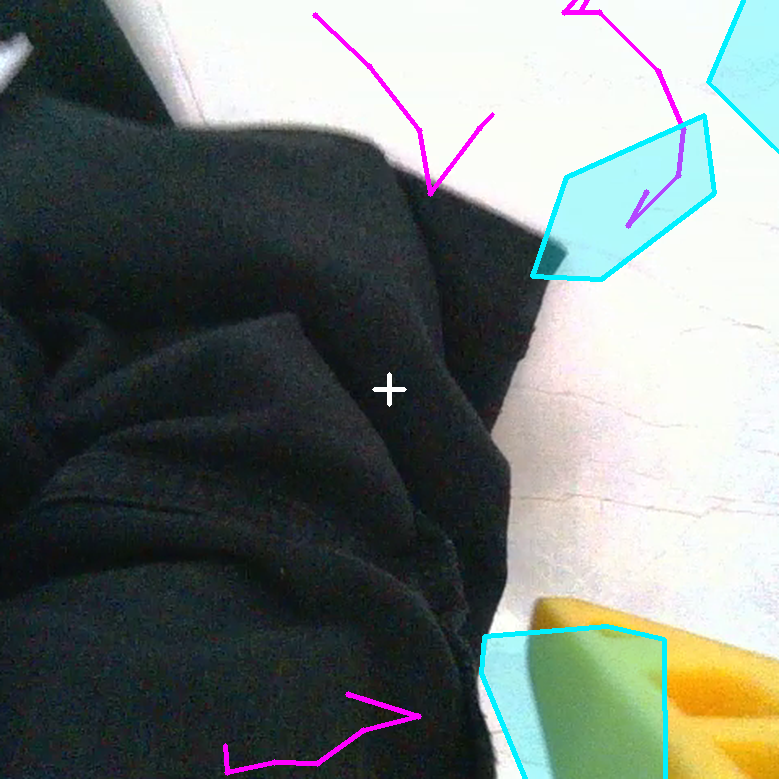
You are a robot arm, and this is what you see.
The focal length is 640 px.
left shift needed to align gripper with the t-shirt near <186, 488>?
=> Yes.
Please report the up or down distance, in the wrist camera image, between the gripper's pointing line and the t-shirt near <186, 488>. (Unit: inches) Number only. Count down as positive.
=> -1.1
